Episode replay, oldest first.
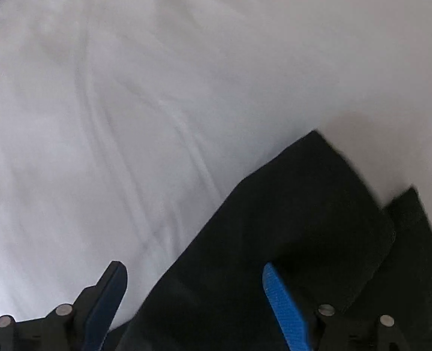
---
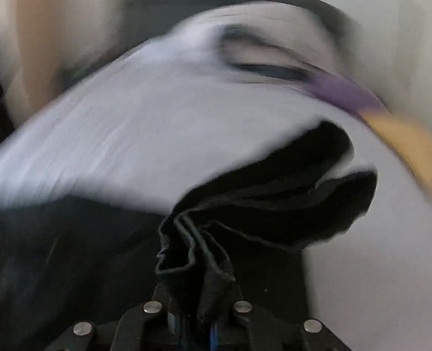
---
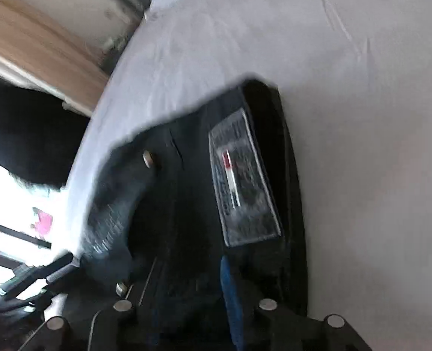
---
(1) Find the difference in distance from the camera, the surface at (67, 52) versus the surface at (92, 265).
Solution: 119.9 centimeters
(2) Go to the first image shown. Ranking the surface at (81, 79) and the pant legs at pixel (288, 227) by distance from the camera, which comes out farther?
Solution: the surface at (81, 79)
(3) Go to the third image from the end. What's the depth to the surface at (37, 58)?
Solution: 18.2 centimeters
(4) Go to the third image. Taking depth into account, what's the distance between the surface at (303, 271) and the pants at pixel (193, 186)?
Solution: 9.9 centimeters
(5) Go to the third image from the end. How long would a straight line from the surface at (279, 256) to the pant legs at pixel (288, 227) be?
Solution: 1.6 centimeters
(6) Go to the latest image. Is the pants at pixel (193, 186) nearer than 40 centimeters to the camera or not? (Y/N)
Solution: Y
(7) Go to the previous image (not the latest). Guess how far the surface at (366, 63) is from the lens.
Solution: 175.3 centimeters
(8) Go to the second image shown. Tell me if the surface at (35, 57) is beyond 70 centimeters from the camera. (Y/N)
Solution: Y
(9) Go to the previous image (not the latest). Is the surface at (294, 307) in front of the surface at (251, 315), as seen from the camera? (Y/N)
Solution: N
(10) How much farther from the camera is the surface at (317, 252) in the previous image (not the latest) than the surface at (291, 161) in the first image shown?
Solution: 13.4 centimeters
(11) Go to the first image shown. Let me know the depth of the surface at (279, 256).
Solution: 11.6 centimeters
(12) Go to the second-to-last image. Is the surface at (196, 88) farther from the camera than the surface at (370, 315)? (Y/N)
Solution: Y
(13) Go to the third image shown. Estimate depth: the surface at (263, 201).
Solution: 13.0 centimeters
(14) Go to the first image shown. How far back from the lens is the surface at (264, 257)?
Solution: 11.8 centimeters
